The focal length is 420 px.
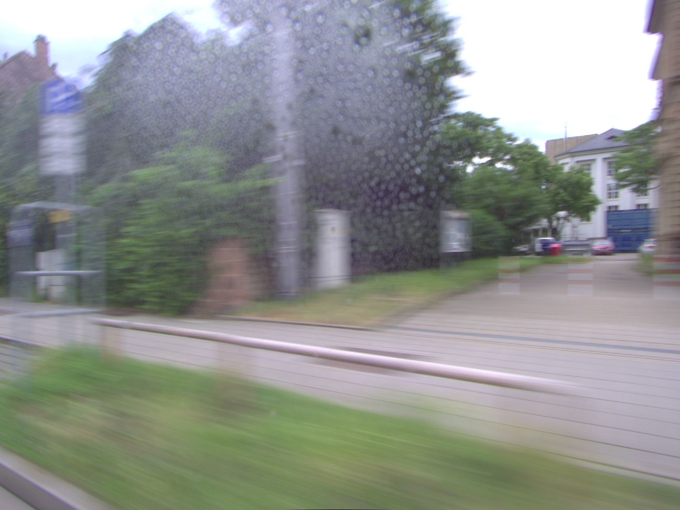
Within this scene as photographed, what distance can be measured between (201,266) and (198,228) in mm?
795

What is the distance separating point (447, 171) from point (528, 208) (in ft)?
47.8

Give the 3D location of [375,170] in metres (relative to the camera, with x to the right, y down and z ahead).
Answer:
(1.08, -2.44, 12.64)

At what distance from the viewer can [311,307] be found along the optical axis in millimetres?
8337

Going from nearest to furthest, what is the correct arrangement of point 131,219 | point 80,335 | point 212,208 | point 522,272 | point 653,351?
1. point 653,351
2. point 80,335
3. point 212,208
4. point 131,219
5. point 522,272

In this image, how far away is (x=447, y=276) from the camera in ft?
41.2

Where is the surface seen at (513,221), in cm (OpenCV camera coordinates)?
(1113, -209, 2698)

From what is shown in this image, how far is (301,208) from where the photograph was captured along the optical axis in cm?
1008

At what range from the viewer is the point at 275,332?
22.8 feet

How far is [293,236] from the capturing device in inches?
373

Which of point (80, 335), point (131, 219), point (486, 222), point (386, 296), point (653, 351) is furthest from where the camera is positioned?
point (486, 222)

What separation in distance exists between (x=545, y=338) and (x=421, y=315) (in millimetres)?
2401

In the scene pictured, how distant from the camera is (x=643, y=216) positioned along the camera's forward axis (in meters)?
52.5

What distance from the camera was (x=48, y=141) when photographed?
538 cm

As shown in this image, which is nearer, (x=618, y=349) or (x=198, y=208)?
(x=618, y=349)

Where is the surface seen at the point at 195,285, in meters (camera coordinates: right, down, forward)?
(-3.17, 0.64, 9.11)

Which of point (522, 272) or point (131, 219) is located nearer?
point (131, 219)

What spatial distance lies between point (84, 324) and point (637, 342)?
9433 mm

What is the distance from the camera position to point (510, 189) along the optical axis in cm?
2862

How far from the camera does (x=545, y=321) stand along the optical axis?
715cm

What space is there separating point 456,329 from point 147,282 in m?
6.88

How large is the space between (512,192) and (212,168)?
22.5 metres

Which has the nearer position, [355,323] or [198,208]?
[355,323]
